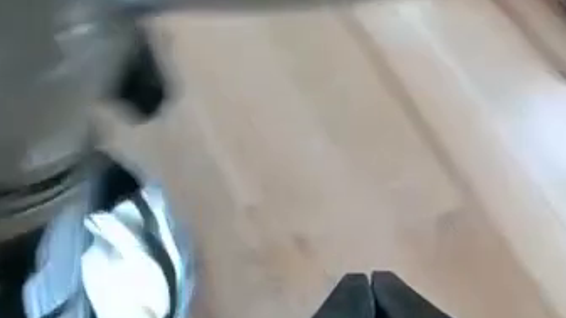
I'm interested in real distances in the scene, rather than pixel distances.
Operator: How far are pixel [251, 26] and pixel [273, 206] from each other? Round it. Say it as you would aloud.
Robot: Ten centimetres.
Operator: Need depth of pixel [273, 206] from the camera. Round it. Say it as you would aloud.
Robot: Twenty-one centimetres.
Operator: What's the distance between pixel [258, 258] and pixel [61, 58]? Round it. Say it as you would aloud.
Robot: Twelve centimetres.
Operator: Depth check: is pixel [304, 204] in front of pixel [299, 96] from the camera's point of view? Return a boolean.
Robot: True
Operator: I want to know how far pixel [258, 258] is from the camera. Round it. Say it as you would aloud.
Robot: Nineteen centimetres.
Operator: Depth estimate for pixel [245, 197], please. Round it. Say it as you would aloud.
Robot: Twenty-one centimetres.
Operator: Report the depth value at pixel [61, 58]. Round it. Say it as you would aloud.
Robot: Eight centimetres.
